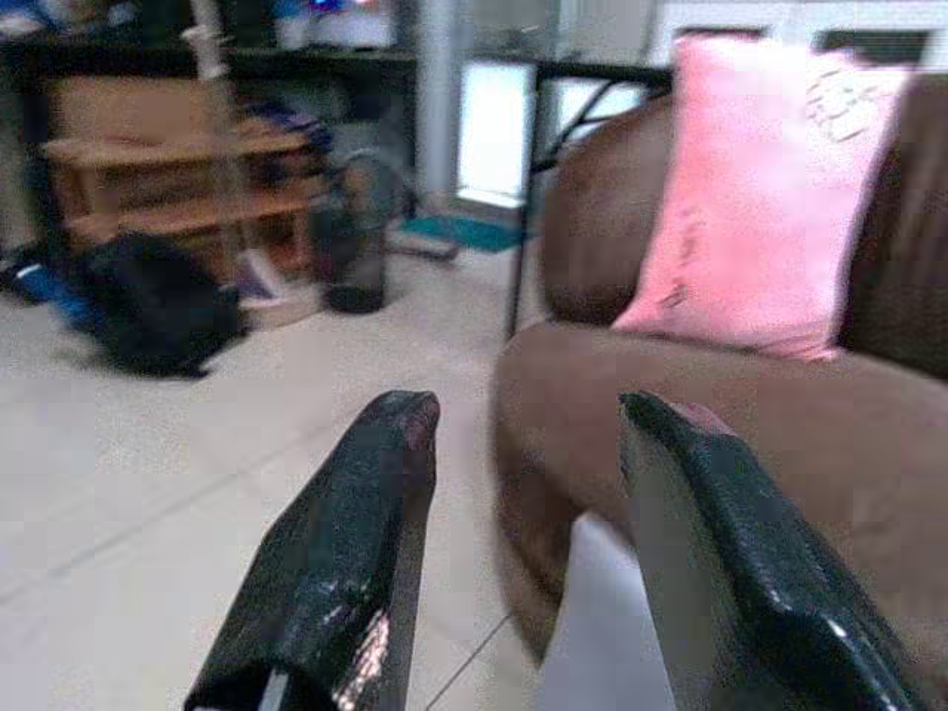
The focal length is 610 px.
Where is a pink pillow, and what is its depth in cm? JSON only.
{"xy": [781, 125], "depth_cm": 71.6}
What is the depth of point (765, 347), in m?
0.756
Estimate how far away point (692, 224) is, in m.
0.747
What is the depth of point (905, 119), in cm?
81.4
